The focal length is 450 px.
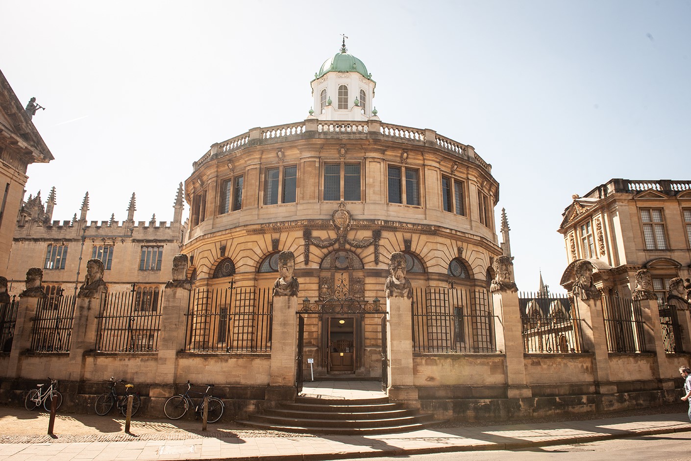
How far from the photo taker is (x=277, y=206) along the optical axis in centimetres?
2503

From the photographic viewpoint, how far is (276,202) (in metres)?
25.5

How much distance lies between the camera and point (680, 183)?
32188mm

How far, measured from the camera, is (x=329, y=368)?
21.6m

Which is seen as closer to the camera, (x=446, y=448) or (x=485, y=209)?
(x=446, y=448)

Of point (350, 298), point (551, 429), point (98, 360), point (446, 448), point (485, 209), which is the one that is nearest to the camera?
point (446, 448)

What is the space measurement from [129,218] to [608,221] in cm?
4589

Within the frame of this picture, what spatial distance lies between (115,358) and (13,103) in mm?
15995

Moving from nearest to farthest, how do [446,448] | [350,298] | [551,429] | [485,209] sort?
1. [446,448]
2. [551,429]
3. [350,298]
4. [485,209]

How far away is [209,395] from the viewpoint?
13.7 m

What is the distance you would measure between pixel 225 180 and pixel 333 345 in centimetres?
1244

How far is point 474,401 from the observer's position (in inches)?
557

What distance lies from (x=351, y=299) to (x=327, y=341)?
102 inches

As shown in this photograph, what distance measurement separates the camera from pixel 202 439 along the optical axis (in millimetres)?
11445

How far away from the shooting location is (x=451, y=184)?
88.7 feet

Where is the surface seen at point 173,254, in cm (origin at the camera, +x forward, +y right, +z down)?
(4781, -1813, 256)

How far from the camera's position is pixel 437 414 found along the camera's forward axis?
13.8 metres

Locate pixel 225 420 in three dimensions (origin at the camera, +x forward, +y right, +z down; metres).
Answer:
(13.64, -3.61, 5.72)

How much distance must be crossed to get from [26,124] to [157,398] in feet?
59.6

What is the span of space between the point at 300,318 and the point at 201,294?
12060 mm

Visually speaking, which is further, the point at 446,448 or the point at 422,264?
the point at 422,264

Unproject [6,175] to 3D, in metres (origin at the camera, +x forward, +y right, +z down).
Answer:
(23.02, -17.21, -2.80)

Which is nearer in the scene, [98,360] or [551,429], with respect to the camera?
[551,429]
